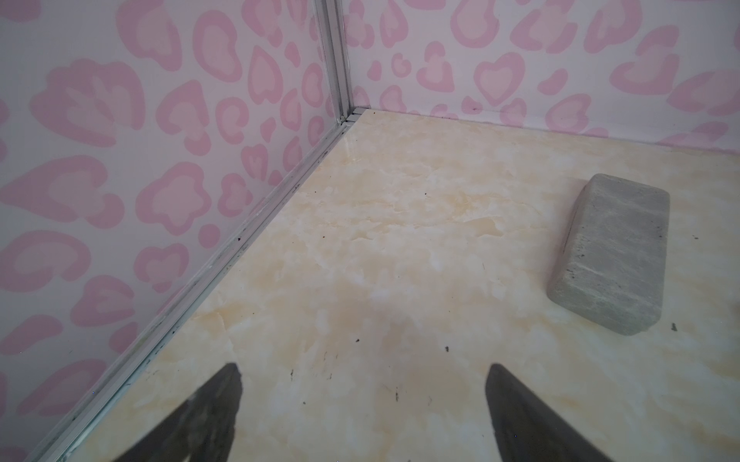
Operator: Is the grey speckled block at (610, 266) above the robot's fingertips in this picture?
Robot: yes
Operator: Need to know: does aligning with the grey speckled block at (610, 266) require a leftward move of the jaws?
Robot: no
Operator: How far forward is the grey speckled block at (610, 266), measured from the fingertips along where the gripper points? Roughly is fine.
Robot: around 5 in
